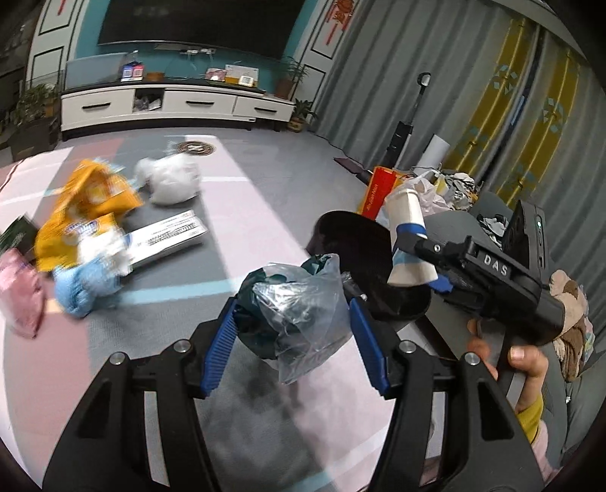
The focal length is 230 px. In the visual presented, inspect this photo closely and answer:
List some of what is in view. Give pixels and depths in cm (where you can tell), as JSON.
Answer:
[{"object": "yellow snack bag", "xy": [87, 204]}, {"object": "TV cabinet", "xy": [171, 106], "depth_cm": 134.3}, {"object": "flat white box", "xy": [166, 235], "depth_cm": 21.8}, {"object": "blue cloth", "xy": [83, 283]}, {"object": "pink bag", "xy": [16, 292]}, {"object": "white crumpled bag", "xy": [171, 181], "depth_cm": 25.3}]

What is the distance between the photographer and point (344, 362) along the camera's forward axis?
206 mm

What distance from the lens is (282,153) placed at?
1715 millimetres

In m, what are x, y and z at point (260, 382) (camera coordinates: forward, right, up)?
(0.168, -0.028, -0.116)

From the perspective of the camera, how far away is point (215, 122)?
1.692 meters

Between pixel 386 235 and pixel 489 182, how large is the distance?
1550 millimetres

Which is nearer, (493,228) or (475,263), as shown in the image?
(475,263)

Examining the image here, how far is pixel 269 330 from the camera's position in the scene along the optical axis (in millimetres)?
104

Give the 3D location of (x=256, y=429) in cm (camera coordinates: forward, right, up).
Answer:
(13.6, -2.9, -14.5)

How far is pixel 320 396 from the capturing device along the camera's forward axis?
0.172 metres

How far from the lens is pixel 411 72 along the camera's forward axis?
148.9 cm

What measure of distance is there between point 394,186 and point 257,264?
3.515 feet

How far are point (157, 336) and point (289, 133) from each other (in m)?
2.414

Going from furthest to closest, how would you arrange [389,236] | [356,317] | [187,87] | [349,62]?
[349,62] > [187,87] > [389,236] > [356,317]

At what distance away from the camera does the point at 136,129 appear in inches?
51.32

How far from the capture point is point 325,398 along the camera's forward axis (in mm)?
172

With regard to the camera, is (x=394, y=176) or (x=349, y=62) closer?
(x=394, y=176)

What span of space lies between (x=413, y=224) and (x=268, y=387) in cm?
19.4
